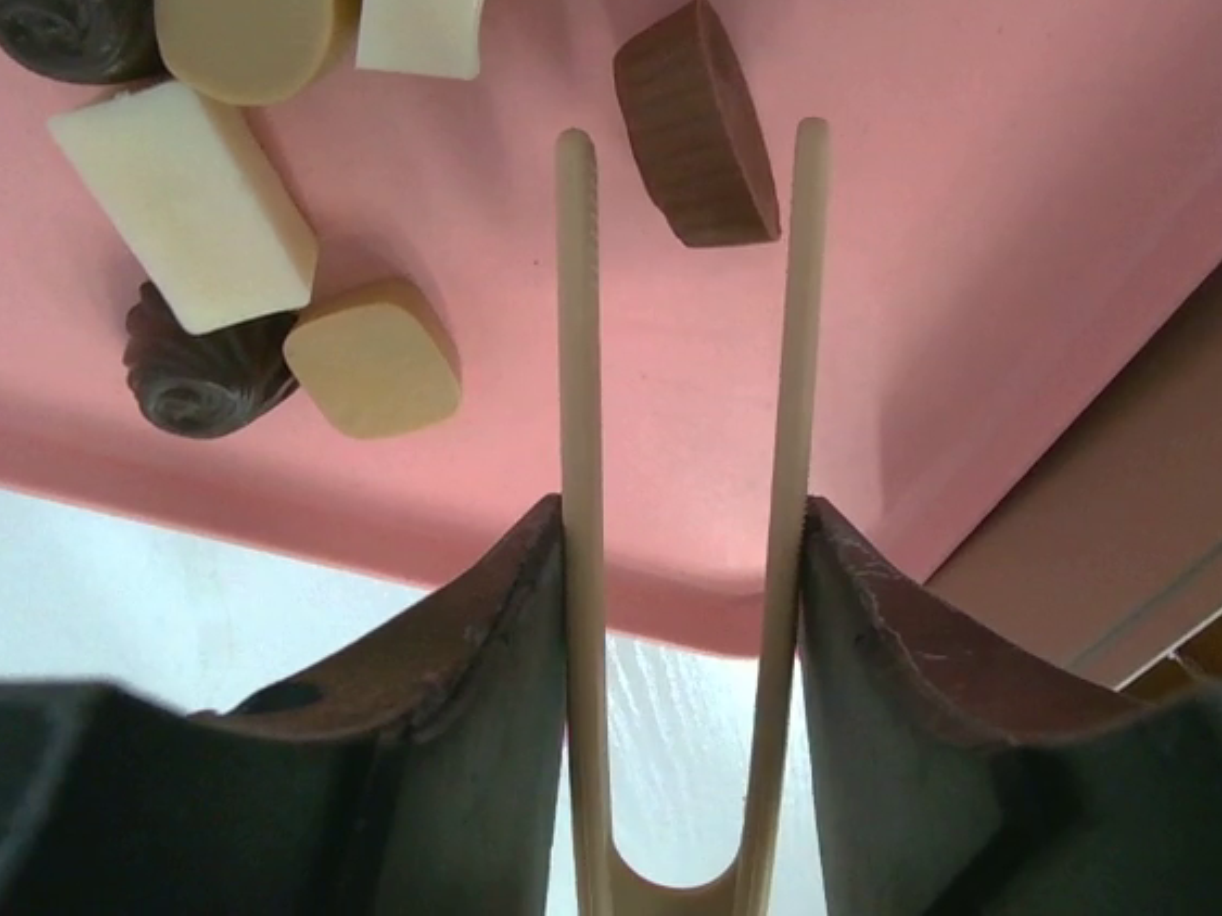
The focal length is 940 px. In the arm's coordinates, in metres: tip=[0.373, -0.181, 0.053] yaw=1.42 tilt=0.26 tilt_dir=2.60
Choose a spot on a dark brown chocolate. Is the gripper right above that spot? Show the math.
Dark brown chocolate: at (680, 85)
Spot straight below the gripper: (666, 374)
Offset right in the image ≈ 0.002 m
Offset up in the image ≈ 0.062 m
Image right, in the arm's axes = (cos(yaw), sin(yaw)) = (cos(1.42), sin(1.42)) = (0.150, 0.989)
Image up, in the arm's axes = (-sin(yaw), cos(yaw)) = (-0.989, 0.150)
Move = offset right × image right + offset up × image up = 0.002 × (0.150, 0.989) + 0.062 × (-0.989, 0.150) = (-0.061, 0.011) m
Goal = tip + move = (0.373, -0.181) + (-0.061, 0.011) = (0.312, -0.170) m
Distance to move = √((-0.061)² + 0.011²) = 0.062 m
Lined up (within 0.02 m)? 0.062 ≥ 0.02, so no
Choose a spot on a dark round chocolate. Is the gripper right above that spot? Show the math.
Dark round chocolate: at (207, 378)
Spot straight below the gripper: (666, 374)
Offset right in the image ≈ -0.076 m
Offset up in the image ≈ 0.017 m
Image right, in the arm's axes = (cos(yaw), sin(yaw)) = (cos(1.42), sin(1.42)) = (0.150, 0.989)
Image up, in the arm's axes = (-sin(yaw), cos(yaw)) = (-0.989, 0.150)
Move = offset right × image right + offset up × image up = -0.076 × (0.150, 0.989) + 0.017 × (-0.989, 0.150) = (-0.028, -0.073) m
Goal = tip + move = (0.373, -0.181) + (-0.028, -0.073) = (0.345, -0.254) m
Distance to move = √((-0.028)² + (-0.073)²) = 0.078 m
Lined up (within 0.02 m)? 0.078 ≥ 0.02, so no
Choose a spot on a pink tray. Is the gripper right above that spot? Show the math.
Pink tray: at (1101, 53)
Spot straight below the gripper: (666, 374)
Offset right in the image ≈ 0.070 m
Offset up in the image ≈ 0.059 m
Image right, in the arm's axes = (cos(yaw), sin(yaw)) = (cos(1.42), sin(1.42)) = (0.150, 0.989)
Image up, in the arm's axes = (-sin(yaw), cos(yaw)) = (-0.989, 0.150)
Move = offset right × image right + offset up × image up = 0.070 × (0.150, 0.989) + 0.059 × (-0.989, 0.150) = (-0.048, 0.078) m
Goal = tip + move = (0.373, -0.181) + (-0.048, 0.078) = (0.325, -0.103) m
Distance to move = √((-0.048)² + 0.078²) = 0.092 m
Lined up (within 0.02 m)? 0.092 ≥ 0.02, so no
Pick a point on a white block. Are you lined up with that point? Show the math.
White block: at (163, 150)
Spot straight below the gripper: (666, 374)
Offset right in the image ≈ -0.070 m
Offset up in the image ≈ 0.055 m
Image right, in the arm's axes = (cos(yaw), sin(yaw)) = (cos(1.42), sin(1.42)) = (0.150, 0.989)
Image up, in the arm's axes = (-sin(yaw), cos(yaw)) = (-0.989, 0.150)
Move = offset right × image right + offset up × image up = -0.070 × (0.150, 0.989) + 0.055 × (-0.989, 0.150) = (-0.065, -0.061) m
Goal = tip + move = (0.373, -0.181) + (-0.065, -0.061) = (0.308, -0.242) m
Distance to move = √((-0.065)² + (-0.061)²) = 0.089 m
Lined up (within 0.02 m)? 0.089 ≥ 0.02, so no
